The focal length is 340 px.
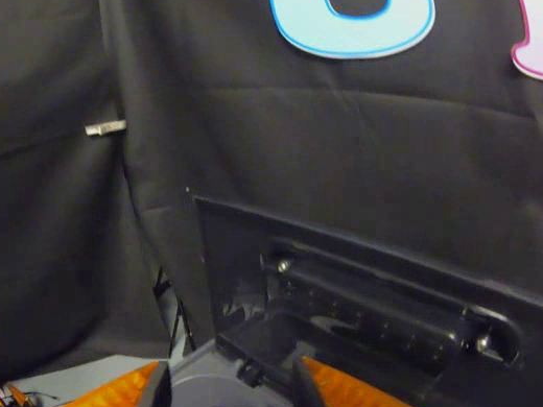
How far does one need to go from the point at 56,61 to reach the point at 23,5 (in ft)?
0.751

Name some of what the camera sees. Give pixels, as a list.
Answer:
- top-loading washing machine (226,389)

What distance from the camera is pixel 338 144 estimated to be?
22.44 inches

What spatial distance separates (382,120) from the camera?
512mm

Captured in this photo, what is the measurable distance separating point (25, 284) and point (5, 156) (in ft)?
1.318

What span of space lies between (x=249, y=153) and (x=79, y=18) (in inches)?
24.85

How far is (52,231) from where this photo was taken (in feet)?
2.486

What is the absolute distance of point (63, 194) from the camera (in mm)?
760

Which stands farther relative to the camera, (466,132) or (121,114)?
(121,114)

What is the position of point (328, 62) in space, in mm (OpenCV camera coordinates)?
(99, -268, 517)

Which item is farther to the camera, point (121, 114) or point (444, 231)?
point (121, 114)

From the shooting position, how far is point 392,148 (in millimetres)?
523

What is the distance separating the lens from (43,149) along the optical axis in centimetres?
69.5

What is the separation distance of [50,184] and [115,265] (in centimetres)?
34.3

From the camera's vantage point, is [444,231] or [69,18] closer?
[444,231]

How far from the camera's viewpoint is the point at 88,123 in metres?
0.761

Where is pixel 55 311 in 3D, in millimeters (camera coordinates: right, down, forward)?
(-623, 356, 805)

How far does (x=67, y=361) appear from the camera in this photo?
891 mm
